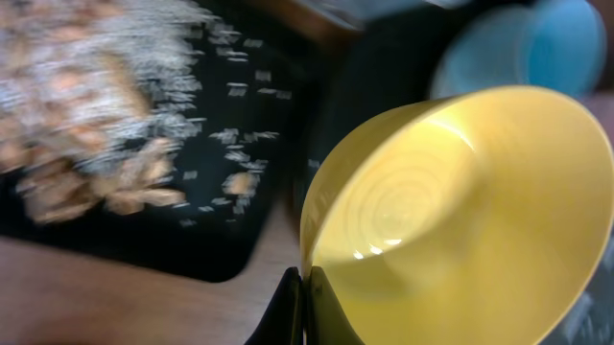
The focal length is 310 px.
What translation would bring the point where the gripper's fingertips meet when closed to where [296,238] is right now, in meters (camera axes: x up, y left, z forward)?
(-0.026, 0.009, 0.191)

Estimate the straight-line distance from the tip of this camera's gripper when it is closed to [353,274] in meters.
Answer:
0.053

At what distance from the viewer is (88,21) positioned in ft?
0.636

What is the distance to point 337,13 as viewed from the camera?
24.6cm

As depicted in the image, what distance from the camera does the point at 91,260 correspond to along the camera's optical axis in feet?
0.768

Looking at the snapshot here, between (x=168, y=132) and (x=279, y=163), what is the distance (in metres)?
0.088

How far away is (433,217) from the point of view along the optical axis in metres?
0.148

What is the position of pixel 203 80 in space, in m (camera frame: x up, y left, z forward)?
(0.069, 0.076, 0.227)

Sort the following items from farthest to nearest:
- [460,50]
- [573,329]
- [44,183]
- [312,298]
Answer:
[573,329] > [460,50] > [44,183] > [312,298]

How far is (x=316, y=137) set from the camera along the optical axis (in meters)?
0.262

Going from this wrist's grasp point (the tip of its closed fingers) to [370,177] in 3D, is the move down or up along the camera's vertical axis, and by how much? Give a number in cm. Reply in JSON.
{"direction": "up", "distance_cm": 3.2}

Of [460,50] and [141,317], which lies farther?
[460,50]

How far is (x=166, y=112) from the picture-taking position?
223 millimetres

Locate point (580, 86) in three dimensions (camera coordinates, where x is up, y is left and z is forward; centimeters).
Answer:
(6.7, -21.1, 23.8)

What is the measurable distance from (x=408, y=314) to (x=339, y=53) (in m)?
0.203

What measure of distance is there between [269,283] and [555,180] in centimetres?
23.5

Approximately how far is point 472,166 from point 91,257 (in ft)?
0.862

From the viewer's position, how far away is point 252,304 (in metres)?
0.287

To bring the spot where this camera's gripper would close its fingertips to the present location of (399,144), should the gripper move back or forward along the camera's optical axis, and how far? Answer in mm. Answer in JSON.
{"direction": "forward", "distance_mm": 32}

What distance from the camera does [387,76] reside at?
277mm

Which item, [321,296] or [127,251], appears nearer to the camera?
[321,296]

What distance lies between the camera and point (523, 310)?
0.435ft

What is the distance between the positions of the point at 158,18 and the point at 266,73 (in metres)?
0.081

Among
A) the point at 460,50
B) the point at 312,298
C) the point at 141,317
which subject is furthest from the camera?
the point at 460,50

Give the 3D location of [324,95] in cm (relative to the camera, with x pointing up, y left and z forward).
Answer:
(6.4, -1.4, 25.4)

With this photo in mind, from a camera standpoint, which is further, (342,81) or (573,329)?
(573,329)

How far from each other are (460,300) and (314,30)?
0.699 feet
